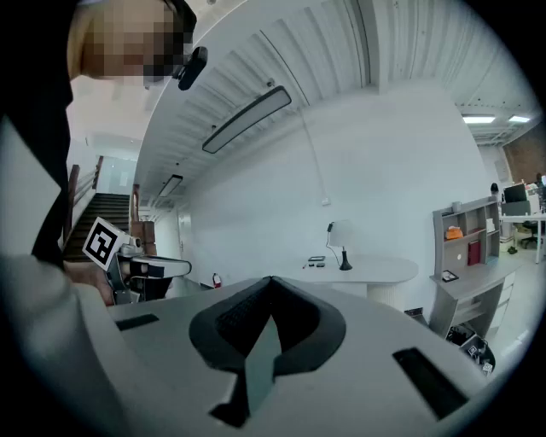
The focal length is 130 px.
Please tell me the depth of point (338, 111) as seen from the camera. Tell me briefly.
I'd say 1.15 metres.
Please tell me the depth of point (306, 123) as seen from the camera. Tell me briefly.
I'd say 1.36 metres.
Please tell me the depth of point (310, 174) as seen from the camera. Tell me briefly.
I'd say 1.35 metres.
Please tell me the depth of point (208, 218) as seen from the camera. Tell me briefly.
I'd say 2.33 metres.
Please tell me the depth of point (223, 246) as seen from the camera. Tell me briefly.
I'd say 2.10 metres.
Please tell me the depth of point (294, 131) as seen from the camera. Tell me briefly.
I'd say 1.44 metres.
